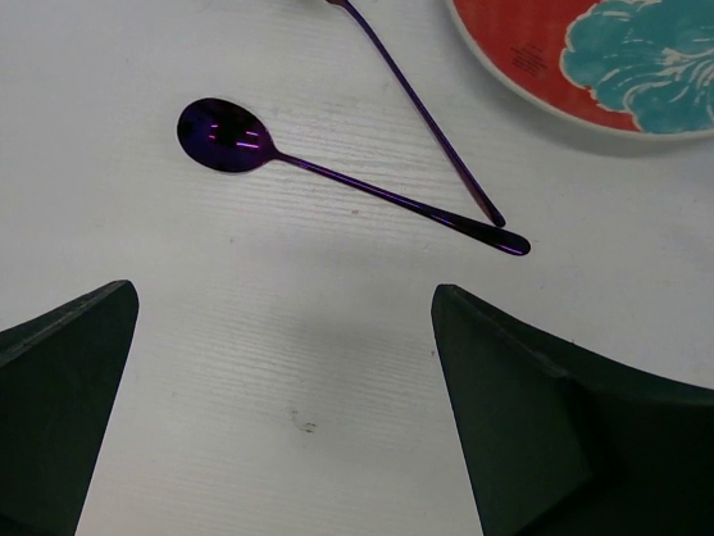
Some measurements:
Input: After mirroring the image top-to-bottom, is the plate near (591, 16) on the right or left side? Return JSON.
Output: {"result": "right"}
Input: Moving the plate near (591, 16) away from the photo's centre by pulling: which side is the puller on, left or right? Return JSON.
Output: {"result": "right"}
